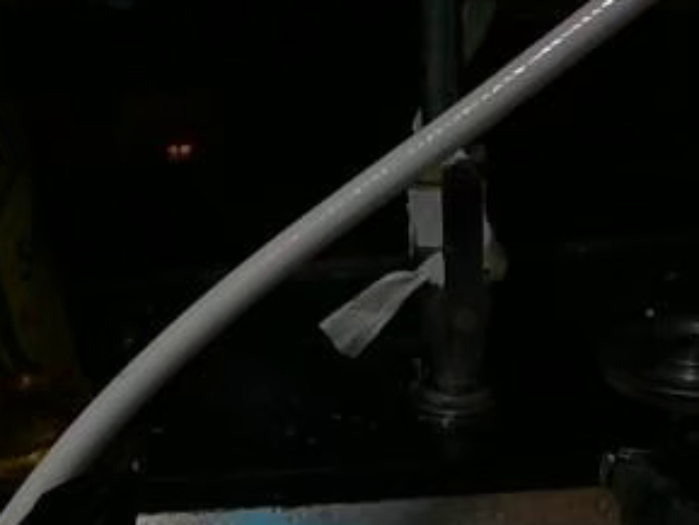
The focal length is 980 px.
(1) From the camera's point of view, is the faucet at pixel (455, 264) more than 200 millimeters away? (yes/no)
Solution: Yes.
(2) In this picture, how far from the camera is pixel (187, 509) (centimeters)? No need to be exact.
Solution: ~39 centimeters.
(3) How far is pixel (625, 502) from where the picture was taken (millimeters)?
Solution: ~106 millimeters.
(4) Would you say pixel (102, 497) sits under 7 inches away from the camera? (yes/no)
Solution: Yes.
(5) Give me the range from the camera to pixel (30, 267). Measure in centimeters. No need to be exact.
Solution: ~38 centimeters.
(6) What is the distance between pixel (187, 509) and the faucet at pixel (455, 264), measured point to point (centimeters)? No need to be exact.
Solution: ~15 centimeters.
